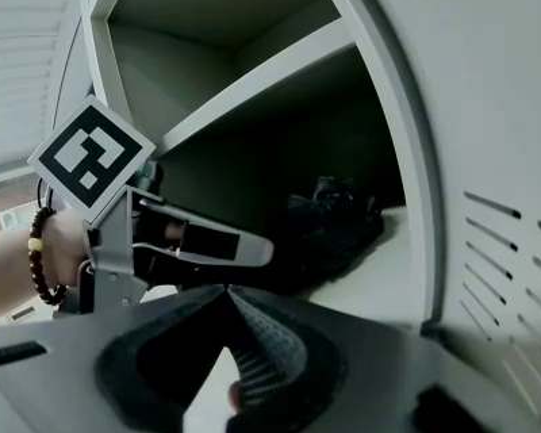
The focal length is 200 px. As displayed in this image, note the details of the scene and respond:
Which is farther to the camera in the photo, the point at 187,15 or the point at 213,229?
the point at 187,15

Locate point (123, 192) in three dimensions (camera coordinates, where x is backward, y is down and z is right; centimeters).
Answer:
(-9.9, -1.2, -8.4)

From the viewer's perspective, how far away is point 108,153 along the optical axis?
0.309ft

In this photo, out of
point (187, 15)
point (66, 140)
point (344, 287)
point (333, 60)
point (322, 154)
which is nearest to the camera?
point (66, 140)

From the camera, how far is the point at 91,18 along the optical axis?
130 mm

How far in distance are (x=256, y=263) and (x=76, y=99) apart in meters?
3.027

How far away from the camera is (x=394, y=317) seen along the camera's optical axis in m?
0.145

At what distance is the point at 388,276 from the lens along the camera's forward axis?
0.189 m

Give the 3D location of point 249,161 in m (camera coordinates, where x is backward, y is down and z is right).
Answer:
(-0.430, -0.118, -0.043)

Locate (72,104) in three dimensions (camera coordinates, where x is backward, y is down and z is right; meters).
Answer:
(-1.562, -1.354, -2.441)

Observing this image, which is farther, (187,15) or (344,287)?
(187,15)

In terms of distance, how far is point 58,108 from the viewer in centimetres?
149.0

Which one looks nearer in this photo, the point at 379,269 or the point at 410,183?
the point at 410,183

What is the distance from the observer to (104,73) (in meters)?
0.162

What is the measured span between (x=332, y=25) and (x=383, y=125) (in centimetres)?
35.7

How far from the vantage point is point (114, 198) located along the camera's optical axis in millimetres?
96

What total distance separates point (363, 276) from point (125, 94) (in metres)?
0.362

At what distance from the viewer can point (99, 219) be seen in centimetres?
9.2

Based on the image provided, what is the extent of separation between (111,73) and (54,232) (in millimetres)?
212

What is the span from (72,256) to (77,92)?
9.336 feet

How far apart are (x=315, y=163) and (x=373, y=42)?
0.444 meters

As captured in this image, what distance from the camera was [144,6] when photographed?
16.3cm

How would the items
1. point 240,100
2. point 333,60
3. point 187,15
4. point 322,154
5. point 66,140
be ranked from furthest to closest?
1. point 322,154
2. point 187,15
3. point 240,100
4. point 333,60
5. point 66,140
